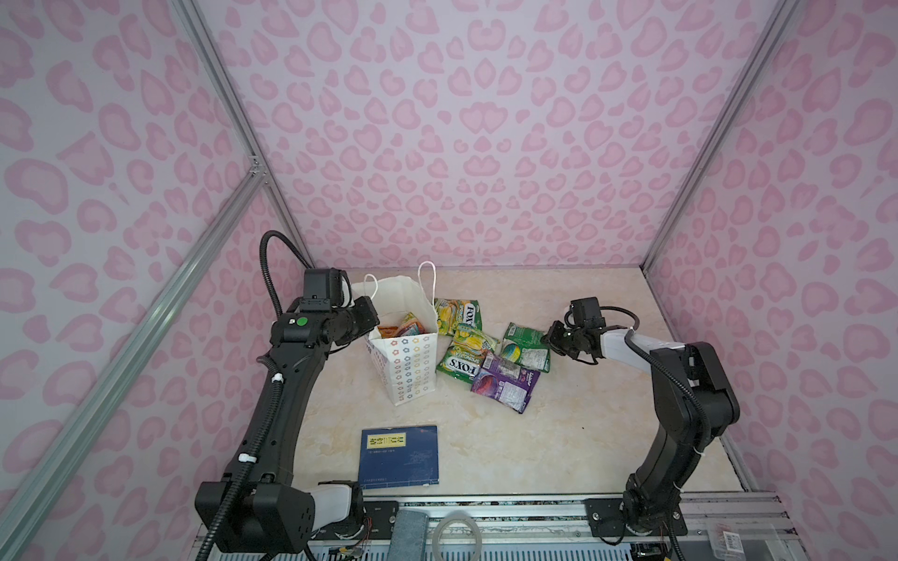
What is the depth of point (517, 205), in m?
1.078
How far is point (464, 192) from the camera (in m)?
1.044
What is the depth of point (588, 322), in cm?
80.0
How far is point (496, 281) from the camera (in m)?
1.205
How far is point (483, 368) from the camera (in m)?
0.941
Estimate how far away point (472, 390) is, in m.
0.909
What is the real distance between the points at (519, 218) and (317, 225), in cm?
64.4
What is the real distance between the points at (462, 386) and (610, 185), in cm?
72.6
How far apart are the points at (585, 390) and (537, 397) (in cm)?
13.3
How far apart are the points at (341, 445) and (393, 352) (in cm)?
30.1
